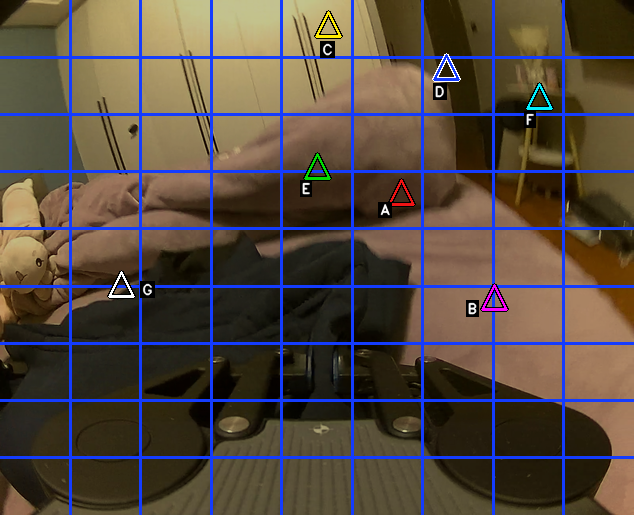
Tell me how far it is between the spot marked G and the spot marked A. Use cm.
60.6
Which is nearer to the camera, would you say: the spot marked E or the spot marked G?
spot marked E
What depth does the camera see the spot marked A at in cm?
44.3
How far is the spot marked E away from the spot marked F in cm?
171.5
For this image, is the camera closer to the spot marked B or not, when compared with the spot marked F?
Yes.
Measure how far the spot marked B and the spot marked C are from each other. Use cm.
198.4
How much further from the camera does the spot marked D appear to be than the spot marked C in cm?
113.2
